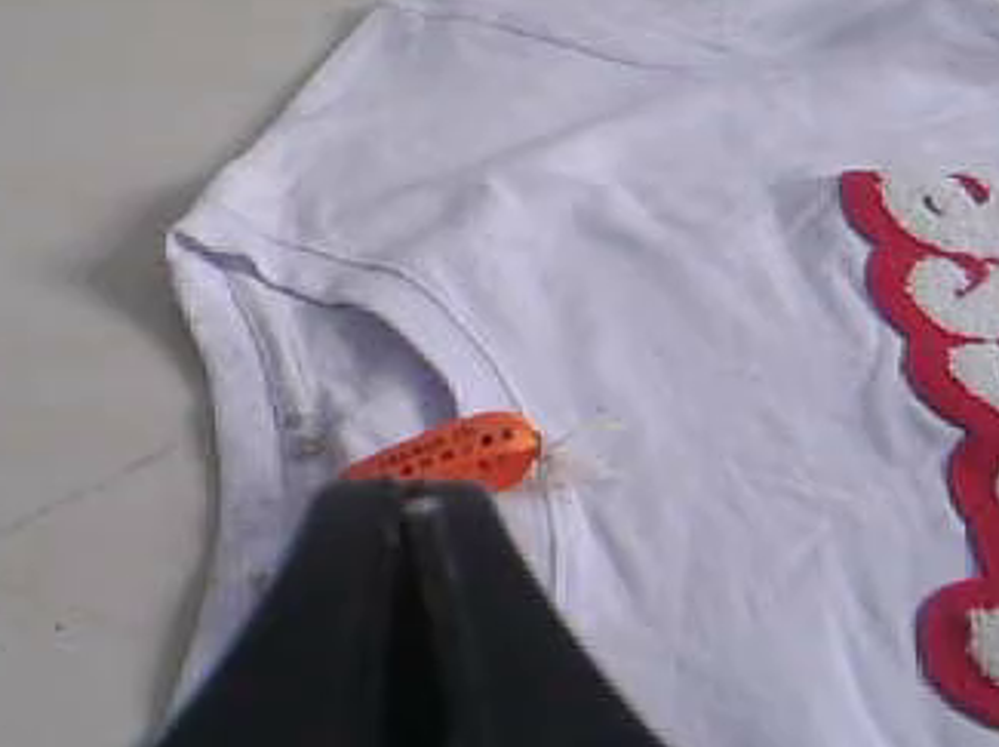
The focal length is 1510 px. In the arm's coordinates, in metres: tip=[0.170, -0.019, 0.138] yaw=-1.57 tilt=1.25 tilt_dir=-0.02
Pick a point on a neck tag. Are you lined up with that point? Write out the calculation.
Neck tag: pixel (450, 447)
Going straight down, the gripper lands: below the picture
Offset right in the picture ≈ 0.021 m
Offset up in the picture ≈ 0.157 m
Picture right, in the arm's axes = (cos(yaw), sin(yaw)) = (cos(-1.57), sin(-1.57)) = (0.001, -1.000)
Picture up, in the arm's axes = (-sin(yaw), cos(yaw)) = (1.000, 0.001)
Move = offset right × picture right + offset up × picture up = 0.021 × (0.001, -1.000) + 0.157 × (1.000, 0.001) = (0.157, -0.021) m
New position = tip + move = (0.170, -0.019) + (0.157, -0.021) = (0.327, -0.040) m
Length of the move = √(0.157² + (-0.021)²) = 0.158 m
Lined up (within 0.02 m)? 0.158 ≥ 0.02, so no
